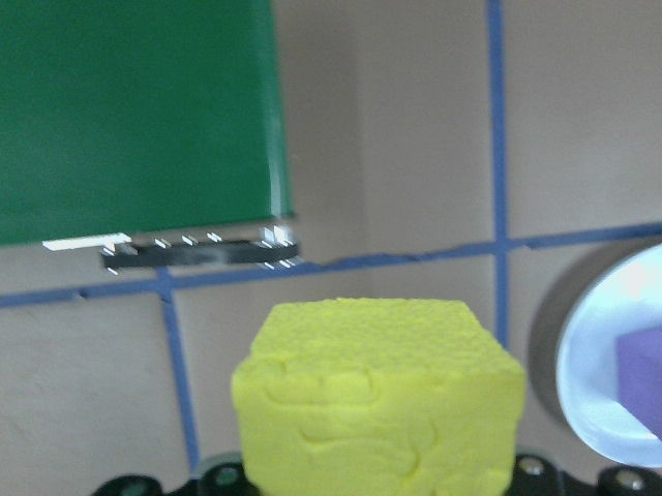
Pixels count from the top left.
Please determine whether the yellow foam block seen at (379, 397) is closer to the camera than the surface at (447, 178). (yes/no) yes
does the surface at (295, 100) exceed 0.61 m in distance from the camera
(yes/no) no
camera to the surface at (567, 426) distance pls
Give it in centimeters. Roughly 38.6 cm.
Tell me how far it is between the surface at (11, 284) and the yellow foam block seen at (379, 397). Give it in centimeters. roughly 33.8 cm
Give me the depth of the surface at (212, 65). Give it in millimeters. 252 mm, roughly.
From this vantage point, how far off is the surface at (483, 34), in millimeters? 310 mm or so.
